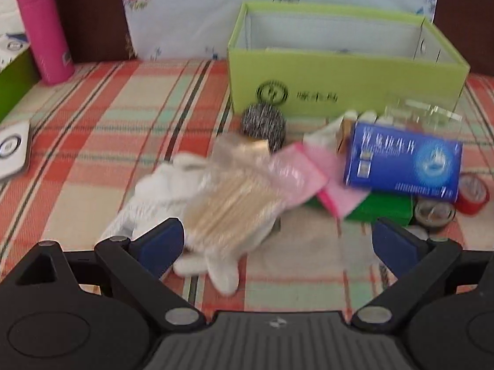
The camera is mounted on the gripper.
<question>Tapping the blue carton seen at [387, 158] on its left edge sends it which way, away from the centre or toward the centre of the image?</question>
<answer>Away from the centre</answer>
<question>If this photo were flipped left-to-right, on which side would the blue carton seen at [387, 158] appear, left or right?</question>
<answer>Left</answer>
